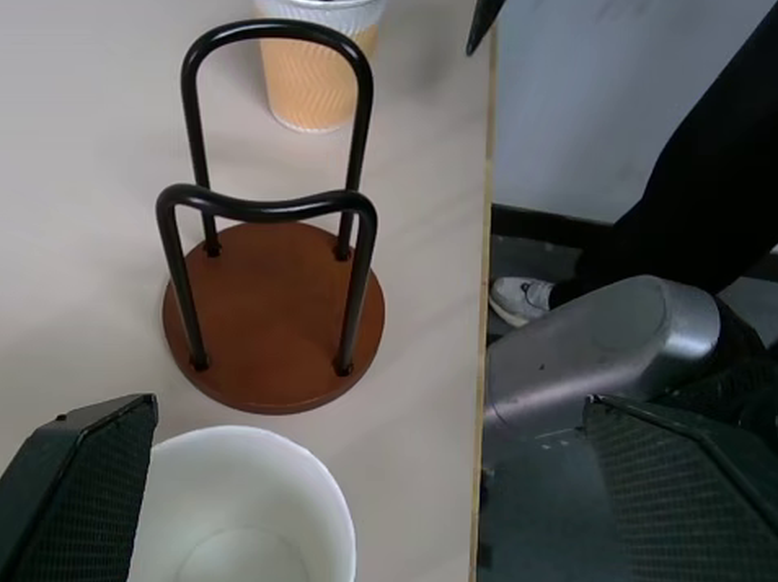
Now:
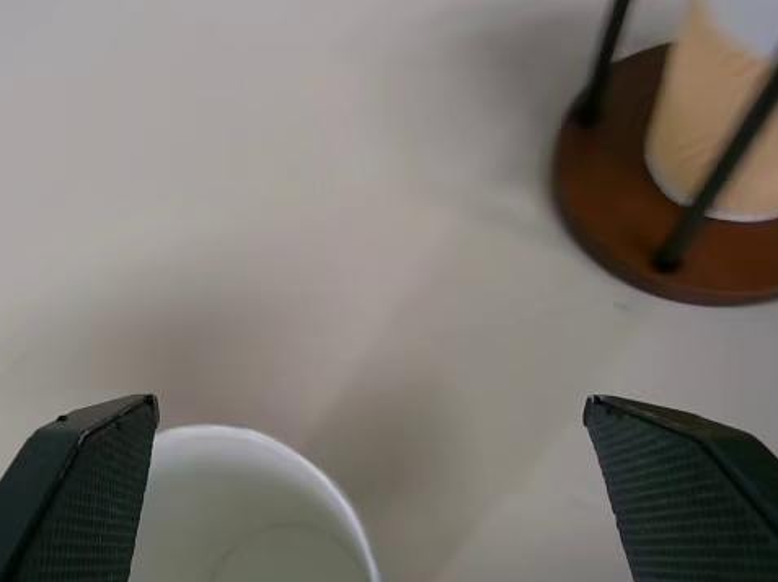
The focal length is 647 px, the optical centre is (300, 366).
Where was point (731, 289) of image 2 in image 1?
[240, 393]
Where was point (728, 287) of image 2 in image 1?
[239, 392]
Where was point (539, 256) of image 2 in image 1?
[146, 328]
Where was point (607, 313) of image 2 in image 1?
[166, 383]
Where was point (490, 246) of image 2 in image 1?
[118, 309]
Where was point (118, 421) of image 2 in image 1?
on the gripper
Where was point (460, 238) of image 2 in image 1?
[102, 296]
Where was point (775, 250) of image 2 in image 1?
[283, 379]
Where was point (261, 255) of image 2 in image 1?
out of view
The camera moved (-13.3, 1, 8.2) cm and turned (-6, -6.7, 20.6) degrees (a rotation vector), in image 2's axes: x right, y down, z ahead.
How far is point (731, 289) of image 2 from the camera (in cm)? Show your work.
In image 1: (240, 393)
Lens distortion: too large to triangulate
Depth ≈ 20.7 cm
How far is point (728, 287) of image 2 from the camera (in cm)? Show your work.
In image 1: (239, 392)
Lens distortion: small
Without the rotation = (239, 392) rotated by (6, 6.7, -20.6) degrees = (314, 332)
Disparity in x = 314 − 728 = -414 px
Pixels from centre = 314 − 300 = 14 px
Depth = (focal length × move right − pixels from centre × move ahead) / disparity = (647 × (-13.3) − 14 × 8.2) / (-414) = (-8605.1 − 114.8) / (-414) = -8719.9 / (-414) = 21.1 cm
